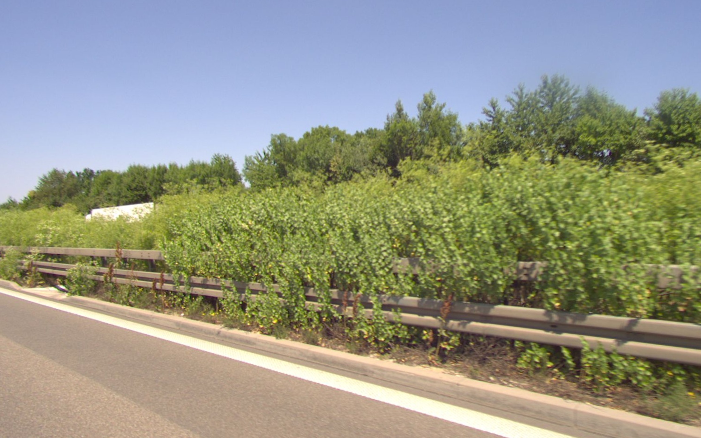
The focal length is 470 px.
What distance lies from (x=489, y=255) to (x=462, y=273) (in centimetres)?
32

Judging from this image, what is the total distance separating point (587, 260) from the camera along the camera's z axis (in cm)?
391

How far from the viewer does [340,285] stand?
5981 millimetres

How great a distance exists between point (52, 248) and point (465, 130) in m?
13.7

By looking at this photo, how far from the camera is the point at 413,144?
37863mm

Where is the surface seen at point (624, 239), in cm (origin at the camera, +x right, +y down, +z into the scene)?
(237, 17, 399)

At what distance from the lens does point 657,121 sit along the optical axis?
83.5ft

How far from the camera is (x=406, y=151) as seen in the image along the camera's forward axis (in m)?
38.2

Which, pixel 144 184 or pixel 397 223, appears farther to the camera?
pixel 144 184

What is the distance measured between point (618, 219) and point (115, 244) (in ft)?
35.9

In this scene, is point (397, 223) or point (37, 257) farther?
point (37, 257)

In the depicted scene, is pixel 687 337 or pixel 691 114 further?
pixel 691 114

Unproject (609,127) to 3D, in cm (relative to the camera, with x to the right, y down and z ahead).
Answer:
(1556, -536, 2788)

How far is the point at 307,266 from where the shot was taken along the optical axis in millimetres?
6276

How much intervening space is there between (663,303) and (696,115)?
26729 millimetres

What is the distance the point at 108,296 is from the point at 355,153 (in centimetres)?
3134

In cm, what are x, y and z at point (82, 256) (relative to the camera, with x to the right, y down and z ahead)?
(-698, 96, 1222)

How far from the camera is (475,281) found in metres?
4.68

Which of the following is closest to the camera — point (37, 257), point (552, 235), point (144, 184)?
point (552, 235)

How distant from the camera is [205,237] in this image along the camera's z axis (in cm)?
859

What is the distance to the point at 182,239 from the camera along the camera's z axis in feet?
30.0

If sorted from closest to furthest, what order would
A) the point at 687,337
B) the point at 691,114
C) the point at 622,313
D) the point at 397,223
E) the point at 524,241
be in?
the point at 687,337, the point at 622,313, the point at 524,241, the point at 397,223, the point at 691,114

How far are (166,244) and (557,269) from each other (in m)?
7.90
